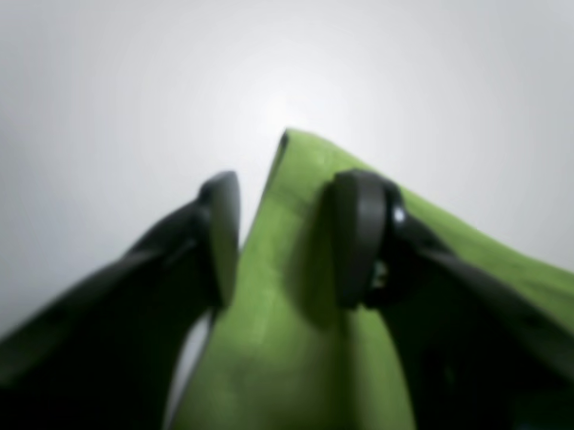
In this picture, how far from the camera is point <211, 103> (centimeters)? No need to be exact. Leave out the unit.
13

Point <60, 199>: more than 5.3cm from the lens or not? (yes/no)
yes

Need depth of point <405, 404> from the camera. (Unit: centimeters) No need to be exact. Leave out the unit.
13

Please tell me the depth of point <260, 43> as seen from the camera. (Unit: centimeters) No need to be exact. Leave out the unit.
14

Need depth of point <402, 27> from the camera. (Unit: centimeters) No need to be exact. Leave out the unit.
15

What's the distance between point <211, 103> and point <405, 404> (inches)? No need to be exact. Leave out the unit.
6

